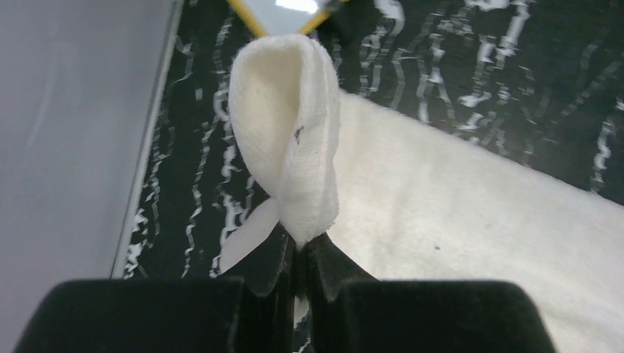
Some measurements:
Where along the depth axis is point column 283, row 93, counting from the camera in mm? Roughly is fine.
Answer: About 120 mm from the camera.
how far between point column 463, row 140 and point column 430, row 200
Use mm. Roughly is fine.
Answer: About 57 mm apart.
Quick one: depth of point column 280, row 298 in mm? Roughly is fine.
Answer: Roughly 72 mm from the viewpoint.
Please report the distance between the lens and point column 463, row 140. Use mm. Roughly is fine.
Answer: About 266 mm.
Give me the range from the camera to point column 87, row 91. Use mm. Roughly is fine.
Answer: Point column 87, row 91 sits about 248 mm away.
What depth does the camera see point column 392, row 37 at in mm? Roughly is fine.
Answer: I'd estimate 261 mm.
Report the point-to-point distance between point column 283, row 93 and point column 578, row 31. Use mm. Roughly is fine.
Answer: I'd say 265 mm.
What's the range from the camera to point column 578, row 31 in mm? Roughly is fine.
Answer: Around 244 mm.
